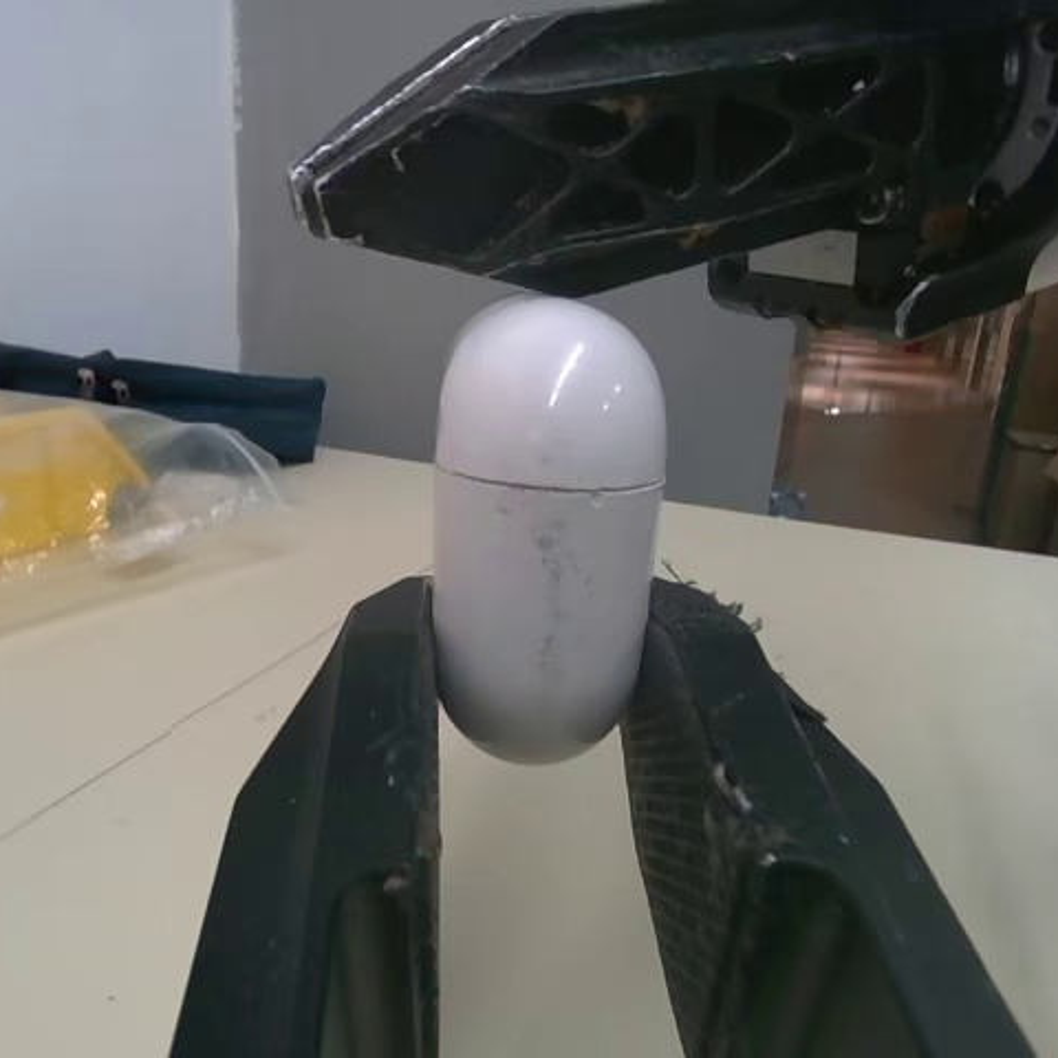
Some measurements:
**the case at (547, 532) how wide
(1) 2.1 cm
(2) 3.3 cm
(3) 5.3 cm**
(1) 2.1 cm

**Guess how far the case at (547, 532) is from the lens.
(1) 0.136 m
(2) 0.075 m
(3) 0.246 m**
(2) 0.075 m

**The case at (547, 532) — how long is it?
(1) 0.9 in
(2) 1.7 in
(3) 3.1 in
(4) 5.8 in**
(2) 1.7 in

